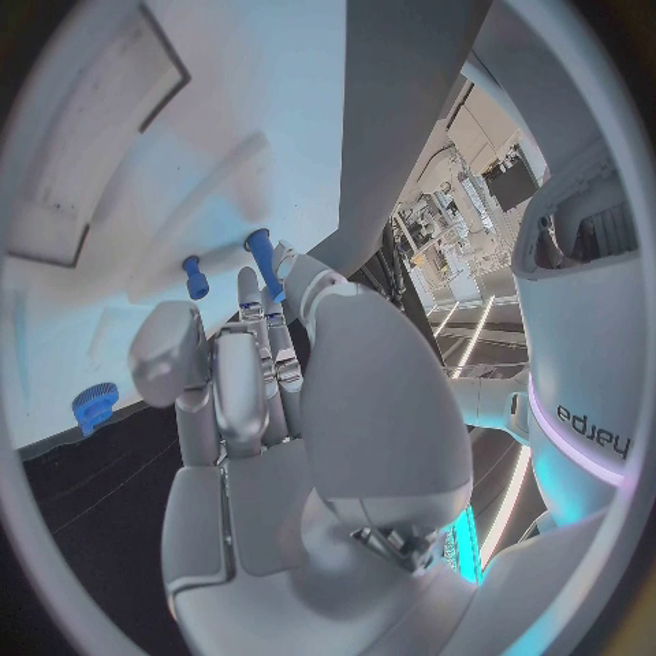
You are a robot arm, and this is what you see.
For this image, determine the depth of the spot at pixel (159, 276). Use cm. No need to be exact.
About 9 cm.
From the camera, how far is the blue peg @ (261, 258)? Use cm. No need to be exact.
About 12 cm.
Find the distance between the spot at pixel (264, 129) and the camera. Use cm. No need to be exact.
About 6 cm.
How far is the spot at pixel (189, 250) away from the blue peg @ (261, 258)? Use cm. No need to be exact.
About 5 cm.
What distance is the spot at pixel (443, 263) from the camera at? Use cm. No need to be exact.
About 316 cm.
Work out how far the spot at pixel (205, 216) is from the camera's viewpoint. Use cm. No need to be exact.
About 8 cm.
Going by depth from the camera, is the spot at pixel (242, 243) the nearer one relative to the spot at pixel (189, 250)? (yes/no)
No.
Along the viewing direction, how far away is the spot at pixel (349, 217)? Use cm. No need to be exact.
About 22 cm.
